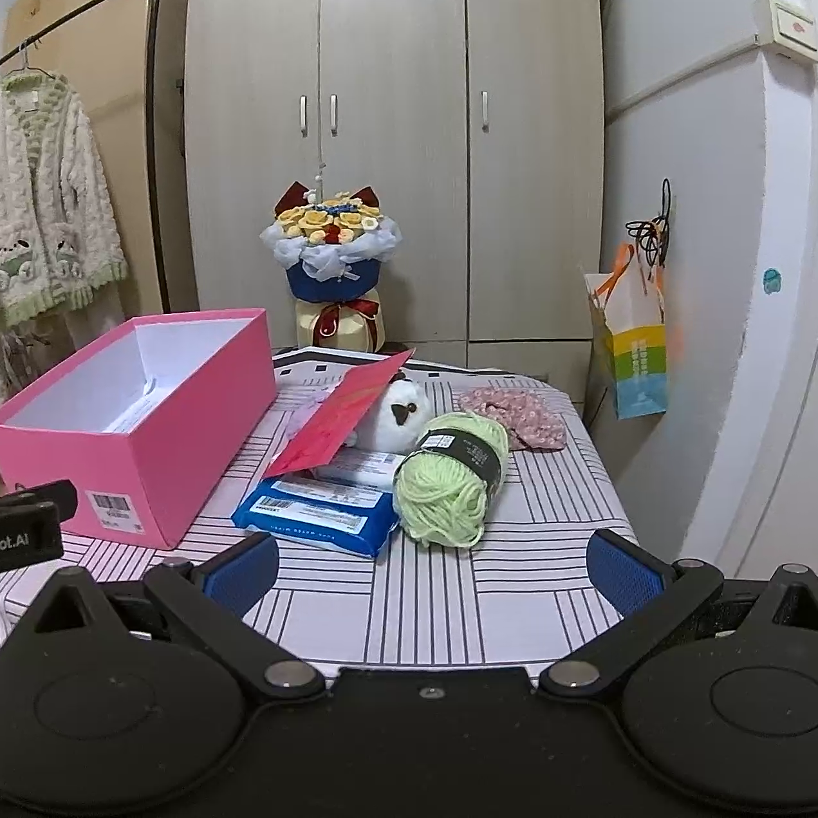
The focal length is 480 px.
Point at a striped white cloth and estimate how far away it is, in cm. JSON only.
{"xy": [517, 598], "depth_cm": 30.8}
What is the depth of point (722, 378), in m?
0.64
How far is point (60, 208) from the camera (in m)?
0.86
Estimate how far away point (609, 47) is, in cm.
92.5
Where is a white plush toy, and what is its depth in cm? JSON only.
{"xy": [396, 421], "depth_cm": 42.5}
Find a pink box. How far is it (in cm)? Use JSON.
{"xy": [141, 470], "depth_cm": 29.5}
